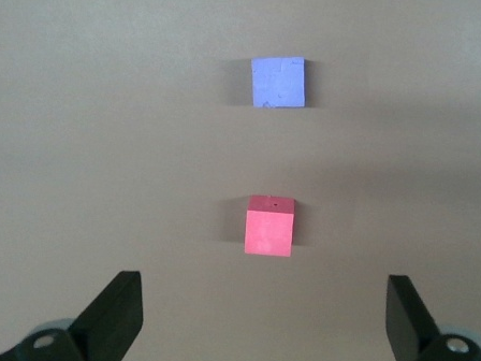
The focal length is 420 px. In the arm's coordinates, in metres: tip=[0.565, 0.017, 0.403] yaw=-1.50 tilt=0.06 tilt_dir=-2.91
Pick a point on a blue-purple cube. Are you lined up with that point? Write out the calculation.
Blue-purple cube: pixel (277, 76)
Where the gripper would land: (280, 143)
Offset right in the image ≈ -0.002 m
Offset up in the image ≈ 0.088 m
Image right, in the arm's axes = (cos(yaw), sin(yaw)) = (cos(-1.50), sin(-1.50)) = (0.071, -0.997)
Image up, in the arm's axes = (-sin(yaw), cos(yaw)) = (0.997, 0.071)
Move = offset right · image right + offset up · image up = -0.002 · (0.071, -0.997) + 0.088 · (0.997, 0.071) = (0.088, 0.008) m
New position = tip + move = (0.565, 0.017) + (0.088, 0.008) = (0.653, 0.025) m
Length of the move = √(0.088² + 0.008²) = 0.088 m
Lined up (within 0.02 m)? 0.088 ≥ 0.02, so no
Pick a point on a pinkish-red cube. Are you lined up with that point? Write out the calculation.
Pinkish-red cube: pixel (270, 214)
Where the gripper would land: (280, 143)
Offset right in the image ≈ -0.015 m
Offset up in the image ≈ -0.083 m
Image right, in the arm's axes = (cos(yaw), sin(yaw)) = (cos(-1.50), sin(-1.50)) = (0.071, -0.997)
Image up, in the arm's axes = (-sin(yaw), cos(yaw)) = (0.997, 0.071)
Move = offset right · image right + offset up · image up = -0.015 · (0.071, -0.997) + (-0.083) · (0.997, 0.071) = (-0.084, 0.009) m
New position = tip + move = (0.565, 0.017) + (-0.084, 0.009) = (0.481, 0.026) m
Length of the move = √((-0.084)² + 0.009²) = 0.084 m
Lined up (within 0.02 m)? 0.084 ≥ 0.02, so no
